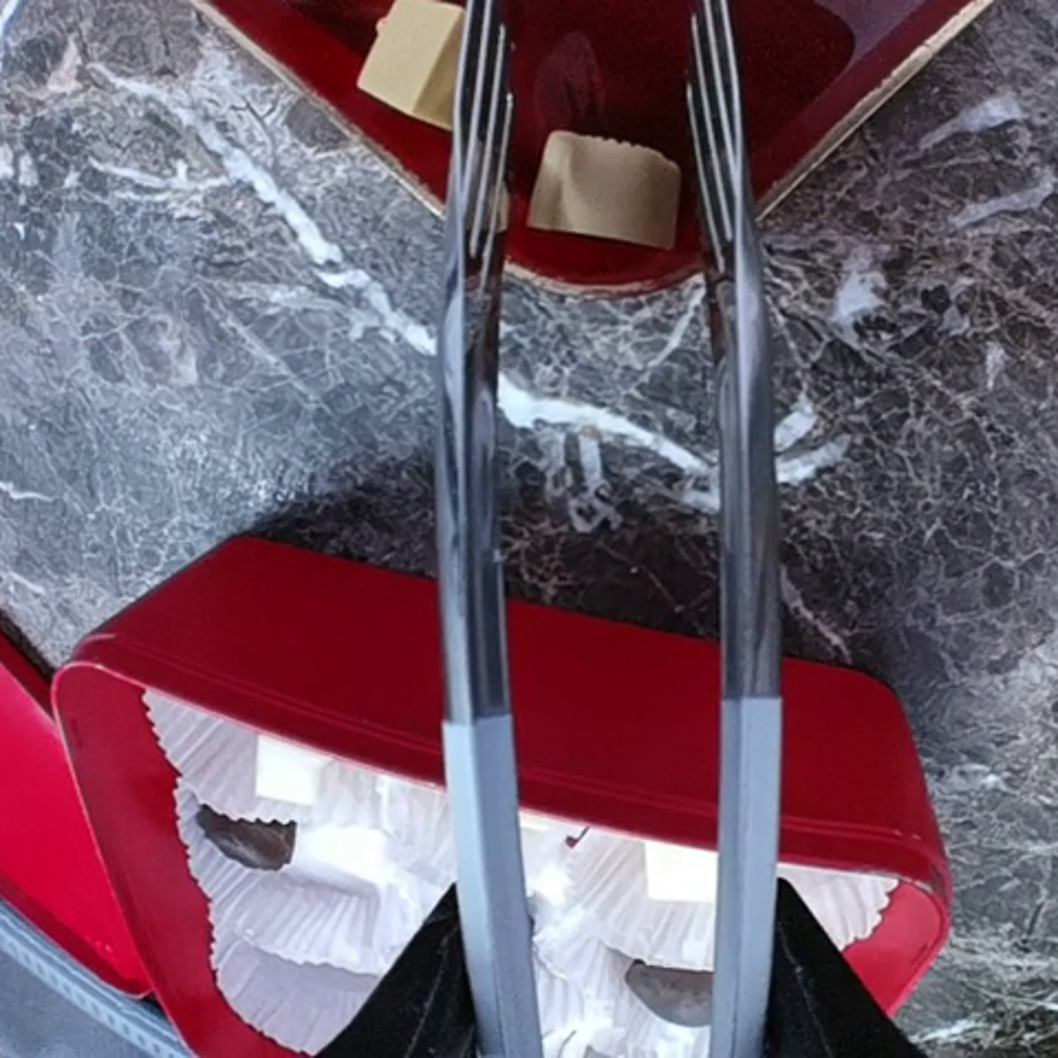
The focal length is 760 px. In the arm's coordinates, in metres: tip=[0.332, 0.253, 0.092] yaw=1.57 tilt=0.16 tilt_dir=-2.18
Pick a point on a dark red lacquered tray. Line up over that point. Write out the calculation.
Dark red lacquered tray: pixel (600, 65)
Going straight down, the gripper lands at: (640, 801)
Offset right in the picture ≈ -0.012 m
Offset up in the picture ≈ 0.120 m
Picture right, in the arm's axes = (cos(yaw), sin(yaw)) = (cos(1.57), sin(1.57)) = (0.001, 1.000)
Picture up, in the arm's axes = (-sin(yaw), cos(yaw)) = (-1.000, 0.001)
Move = offset right · picture right + offset up · picture up = -0.012 · (0.001, 1.000) + 0.120 · (-1.000, 0.001) = (-0.120, -0.012) m
Target = tip + move = (0.332, 0.253) + (-0.120, -0.012) = (0.212, 0.241) m
Length of the move = √((-0.120)² + (-0.012)²) = 0.121 m
Lined up before moving (within 0.02 m)? 0.121 ≥ 0.02, so no
